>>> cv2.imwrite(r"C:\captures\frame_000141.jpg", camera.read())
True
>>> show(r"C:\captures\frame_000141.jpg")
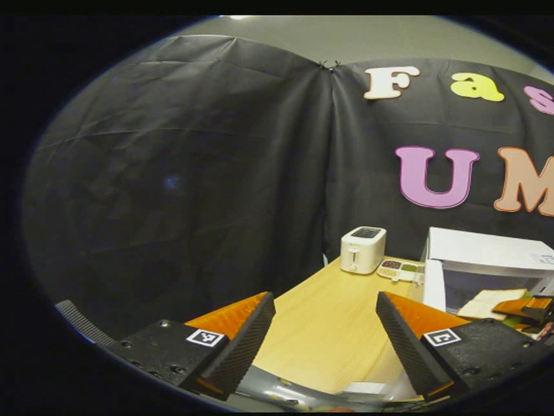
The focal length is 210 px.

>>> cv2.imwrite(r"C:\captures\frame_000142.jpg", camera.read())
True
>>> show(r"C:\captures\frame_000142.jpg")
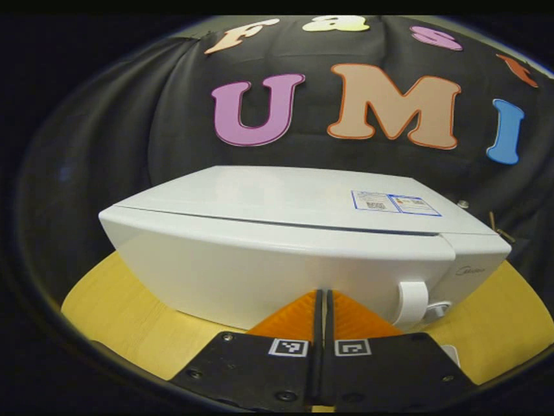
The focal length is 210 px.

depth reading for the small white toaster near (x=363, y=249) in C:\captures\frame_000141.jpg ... 0.624 m.
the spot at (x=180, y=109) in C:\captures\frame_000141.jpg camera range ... 0.504 m.
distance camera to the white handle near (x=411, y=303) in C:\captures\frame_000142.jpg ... 0.105 m.
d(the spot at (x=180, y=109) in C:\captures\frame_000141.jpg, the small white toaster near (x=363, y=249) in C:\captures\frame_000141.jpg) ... 0.769 m.
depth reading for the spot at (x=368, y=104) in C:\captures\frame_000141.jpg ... 0.768 m.
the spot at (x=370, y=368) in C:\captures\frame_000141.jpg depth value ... 0.239 m.
